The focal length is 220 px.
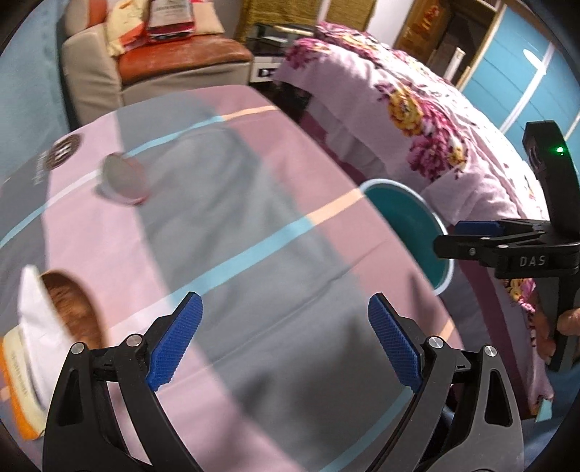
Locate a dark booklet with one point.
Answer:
[33,171]

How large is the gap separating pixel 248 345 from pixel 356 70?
640 mm

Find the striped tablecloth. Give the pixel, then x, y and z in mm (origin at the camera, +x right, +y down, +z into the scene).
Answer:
(254, 254), at (-26, 16, 197)

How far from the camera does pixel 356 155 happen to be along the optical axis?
1.855 feet

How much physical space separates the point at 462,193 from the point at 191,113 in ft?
1.700

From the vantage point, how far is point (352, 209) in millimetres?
252

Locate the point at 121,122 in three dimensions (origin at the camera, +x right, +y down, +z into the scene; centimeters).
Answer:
(-25.9, -18.1, 25.0)

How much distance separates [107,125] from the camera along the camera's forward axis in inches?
9.52

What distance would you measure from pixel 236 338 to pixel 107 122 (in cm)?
38.0

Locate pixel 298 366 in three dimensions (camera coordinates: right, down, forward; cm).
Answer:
(1.1, 10.4, 15.6)

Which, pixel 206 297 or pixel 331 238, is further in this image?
pixel 331 238

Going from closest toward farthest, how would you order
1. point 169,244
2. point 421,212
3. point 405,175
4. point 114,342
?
point 114,342, point 169,244, point 421,212, point 405,175

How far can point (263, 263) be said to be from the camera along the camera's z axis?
0.638 feet

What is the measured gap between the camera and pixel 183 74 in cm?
70.8

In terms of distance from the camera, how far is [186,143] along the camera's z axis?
0.813 feet

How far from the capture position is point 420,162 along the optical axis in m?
0.402

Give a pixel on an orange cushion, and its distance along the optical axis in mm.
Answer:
(181, 58), 661 mm

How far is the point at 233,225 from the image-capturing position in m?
0.206

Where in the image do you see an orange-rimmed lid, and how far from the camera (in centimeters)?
(121, 178), 18.0 centimeters

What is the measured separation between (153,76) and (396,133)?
942mm

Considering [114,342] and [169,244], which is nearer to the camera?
[114,342]
